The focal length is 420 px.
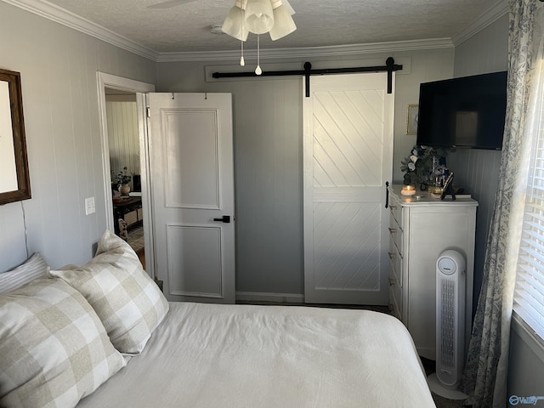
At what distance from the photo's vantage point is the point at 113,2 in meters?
2.35

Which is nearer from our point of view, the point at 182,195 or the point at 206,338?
the point at 206,338

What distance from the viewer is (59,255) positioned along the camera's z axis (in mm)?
2566

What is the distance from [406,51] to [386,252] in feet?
5.74

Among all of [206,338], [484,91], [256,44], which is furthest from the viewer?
[256,44]

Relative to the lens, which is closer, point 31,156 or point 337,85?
point 31,156

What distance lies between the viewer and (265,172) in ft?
12.8

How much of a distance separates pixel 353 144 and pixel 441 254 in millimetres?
1354

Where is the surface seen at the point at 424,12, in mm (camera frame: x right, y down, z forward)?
(970, -1218, 2662)

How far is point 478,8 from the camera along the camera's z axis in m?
2.58

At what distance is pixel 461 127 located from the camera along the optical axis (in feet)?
8.81

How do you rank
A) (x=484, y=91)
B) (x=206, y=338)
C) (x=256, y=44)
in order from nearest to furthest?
(x=206, y=338) → (x=484, y=91) → (x=256, y=44)

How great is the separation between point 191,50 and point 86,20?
1152 mm

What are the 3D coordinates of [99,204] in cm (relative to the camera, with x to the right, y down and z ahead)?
(-122, 0, 298)

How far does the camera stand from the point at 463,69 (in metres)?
3.26

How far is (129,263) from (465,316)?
82.1 inches

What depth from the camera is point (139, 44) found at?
3.42 meters

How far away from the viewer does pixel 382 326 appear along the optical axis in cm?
205

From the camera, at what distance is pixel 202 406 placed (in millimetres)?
1477

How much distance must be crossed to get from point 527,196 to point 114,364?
6.82ft

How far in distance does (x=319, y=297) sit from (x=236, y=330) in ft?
6.57

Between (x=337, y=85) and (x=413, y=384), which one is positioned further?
(x=337, y=85)

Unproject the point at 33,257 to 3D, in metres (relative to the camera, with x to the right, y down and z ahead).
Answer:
(-1.29, 0.29, 2.27)
